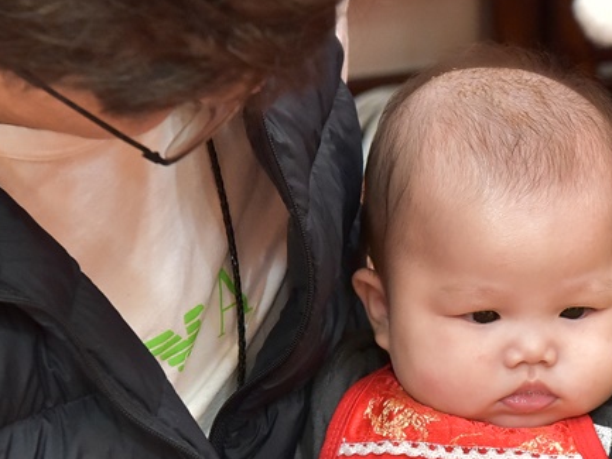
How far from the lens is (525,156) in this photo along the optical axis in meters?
1.48

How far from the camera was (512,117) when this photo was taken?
59.3 inches

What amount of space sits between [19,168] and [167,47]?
0.29 m

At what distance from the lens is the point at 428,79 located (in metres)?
1.59

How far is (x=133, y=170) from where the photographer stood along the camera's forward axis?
1.41m

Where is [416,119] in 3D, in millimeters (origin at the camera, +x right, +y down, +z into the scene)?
(95, -95, 1542)

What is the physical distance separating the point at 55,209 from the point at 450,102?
0.36 metres

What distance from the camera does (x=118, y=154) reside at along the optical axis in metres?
1.39

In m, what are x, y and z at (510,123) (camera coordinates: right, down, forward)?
(0.17, -0.09, 1.50)

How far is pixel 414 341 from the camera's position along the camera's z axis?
1502 mm

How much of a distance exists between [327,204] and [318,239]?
5 cm

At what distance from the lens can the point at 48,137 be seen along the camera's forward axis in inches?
51.8

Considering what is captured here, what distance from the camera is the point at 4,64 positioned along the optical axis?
1111 millimetres

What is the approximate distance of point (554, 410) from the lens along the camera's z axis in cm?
149

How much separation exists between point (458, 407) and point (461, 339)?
60 millimetres

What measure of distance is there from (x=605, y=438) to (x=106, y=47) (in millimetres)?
628

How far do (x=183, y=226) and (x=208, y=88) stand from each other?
1.24 ft

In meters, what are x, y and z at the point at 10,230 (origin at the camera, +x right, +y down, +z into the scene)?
(-0.21, 0.00, 1.30)
